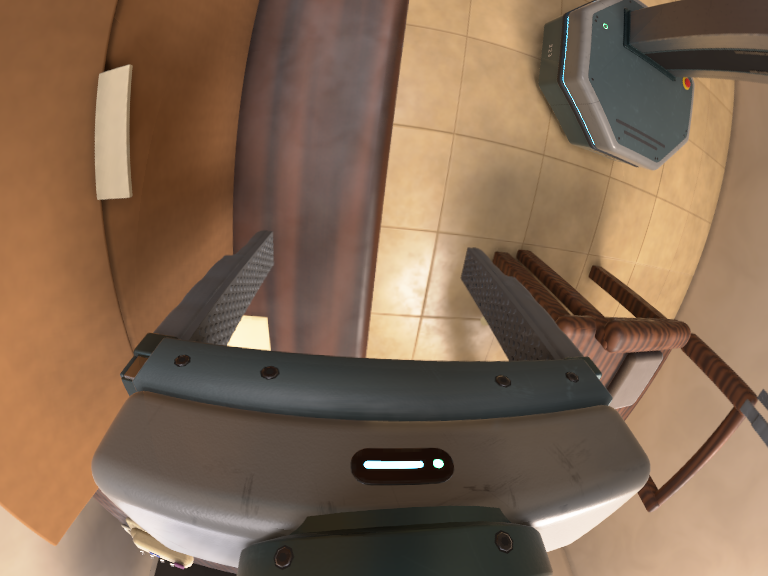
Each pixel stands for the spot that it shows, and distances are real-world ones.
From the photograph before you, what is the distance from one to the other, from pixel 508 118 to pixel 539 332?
98.5 centimetres

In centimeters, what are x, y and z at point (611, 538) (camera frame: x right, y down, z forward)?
(163.5, 180.0, 133.7)

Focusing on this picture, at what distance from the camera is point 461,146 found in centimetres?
90.0

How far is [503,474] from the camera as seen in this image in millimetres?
50

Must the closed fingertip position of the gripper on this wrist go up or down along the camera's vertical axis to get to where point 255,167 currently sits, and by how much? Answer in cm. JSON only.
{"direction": "up", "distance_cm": 6.4}

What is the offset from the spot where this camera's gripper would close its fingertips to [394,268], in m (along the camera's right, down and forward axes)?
(0.045, -0.045, 0.875)

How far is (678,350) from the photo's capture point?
1275 mm

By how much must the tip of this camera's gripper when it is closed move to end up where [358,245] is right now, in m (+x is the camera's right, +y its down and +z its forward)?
(-0.010, -0.010, 0.029)

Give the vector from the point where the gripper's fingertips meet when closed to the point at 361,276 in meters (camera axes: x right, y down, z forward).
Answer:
(-0.009, 0.013, 0.042)

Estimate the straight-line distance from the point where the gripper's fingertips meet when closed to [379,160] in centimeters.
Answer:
6.7

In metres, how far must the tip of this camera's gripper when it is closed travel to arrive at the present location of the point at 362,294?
0.057

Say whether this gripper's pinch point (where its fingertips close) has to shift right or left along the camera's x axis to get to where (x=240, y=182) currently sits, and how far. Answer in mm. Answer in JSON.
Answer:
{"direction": "left", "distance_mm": 96}

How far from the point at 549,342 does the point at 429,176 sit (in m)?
0.910

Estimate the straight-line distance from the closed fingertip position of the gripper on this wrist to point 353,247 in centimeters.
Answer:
3.4

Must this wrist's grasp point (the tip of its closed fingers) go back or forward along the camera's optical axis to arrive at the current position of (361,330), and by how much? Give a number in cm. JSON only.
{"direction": "forward", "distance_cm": 6.7}

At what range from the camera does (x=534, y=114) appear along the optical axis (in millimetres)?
851

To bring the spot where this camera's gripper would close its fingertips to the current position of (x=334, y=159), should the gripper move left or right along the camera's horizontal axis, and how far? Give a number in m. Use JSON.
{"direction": "left", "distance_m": 0.025}

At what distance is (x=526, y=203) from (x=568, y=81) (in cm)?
45.5

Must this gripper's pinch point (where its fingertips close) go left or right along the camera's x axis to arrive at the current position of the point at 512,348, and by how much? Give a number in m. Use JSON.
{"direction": "right", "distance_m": 0.069}

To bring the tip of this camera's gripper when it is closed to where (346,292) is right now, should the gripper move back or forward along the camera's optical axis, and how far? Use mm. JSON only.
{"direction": "forward", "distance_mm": 47}
